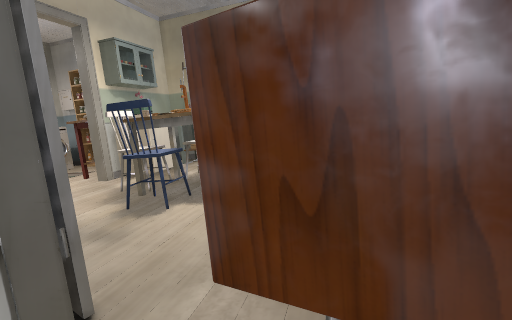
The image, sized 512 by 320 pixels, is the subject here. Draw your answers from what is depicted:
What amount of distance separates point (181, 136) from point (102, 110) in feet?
4.218

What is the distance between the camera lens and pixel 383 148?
253 millimetres

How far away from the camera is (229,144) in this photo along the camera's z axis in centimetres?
34.3

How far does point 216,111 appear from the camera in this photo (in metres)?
0.345

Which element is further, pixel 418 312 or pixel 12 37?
pixel 12 37

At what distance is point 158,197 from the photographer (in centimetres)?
270.2

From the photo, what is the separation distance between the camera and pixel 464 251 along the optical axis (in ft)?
0.768

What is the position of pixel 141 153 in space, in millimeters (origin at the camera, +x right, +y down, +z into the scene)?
(-956, -54, 2388)

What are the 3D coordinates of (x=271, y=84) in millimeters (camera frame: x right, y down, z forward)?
(16, -79, 300)

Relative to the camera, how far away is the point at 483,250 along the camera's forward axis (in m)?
0.227

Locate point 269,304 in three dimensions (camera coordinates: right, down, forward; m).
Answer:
(0.047, 0.505, 1.001)

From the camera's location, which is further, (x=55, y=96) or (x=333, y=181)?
(x=55, y=96)

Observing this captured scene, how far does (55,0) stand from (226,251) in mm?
4225

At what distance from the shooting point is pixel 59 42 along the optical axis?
5902 mm

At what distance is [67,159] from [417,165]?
660.4 cm

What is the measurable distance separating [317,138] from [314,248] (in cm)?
11.8

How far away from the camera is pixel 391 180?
0.254 metres

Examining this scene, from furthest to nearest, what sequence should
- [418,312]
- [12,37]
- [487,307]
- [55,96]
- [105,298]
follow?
[55,96], [105,298], [12,37], [418,312], [487,307]

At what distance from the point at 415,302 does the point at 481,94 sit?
18.7 cm

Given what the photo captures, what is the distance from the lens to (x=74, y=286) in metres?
1.002

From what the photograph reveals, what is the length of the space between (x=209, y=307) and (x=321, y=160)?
3.044 feet

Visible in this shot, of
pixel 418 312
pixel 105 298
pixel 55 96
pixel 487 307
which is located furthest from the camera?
pixel 55 96

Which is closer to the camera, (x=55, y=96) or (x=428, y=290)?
(x=428, y=290)
